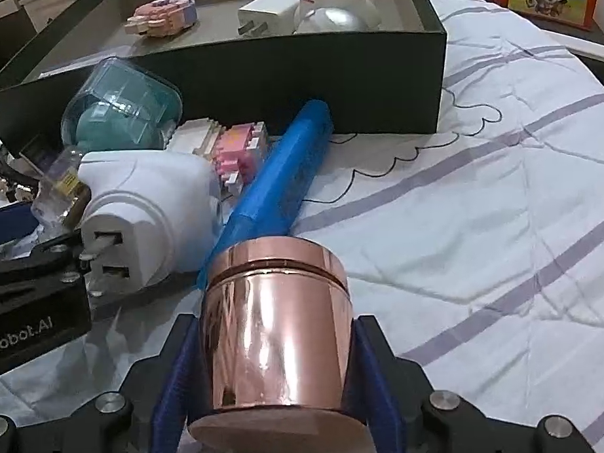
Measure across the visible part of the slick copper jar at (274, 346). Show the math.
Actual size ≈ 3.7 cm
Endpoints: (203, 353), (350, 339)
Size in the image = sqrt((350 - 203)^2 + (353 - 339)^2) = 148 px
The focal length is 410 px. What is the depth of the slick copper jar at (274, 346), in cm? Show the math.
Depth = focal length * actual size / size in the image = 410 * 3.7 / 148 = 10.2 cm
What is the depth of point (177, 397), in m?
0.084
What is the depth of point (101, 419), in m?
0.068
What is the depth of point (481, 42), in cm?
23.4
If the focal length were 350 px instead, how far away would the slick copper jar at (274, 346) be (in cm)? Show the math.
Depth = focal length * actual size / size in the image = 350 * 3.7 / 148 = 8.8 cm
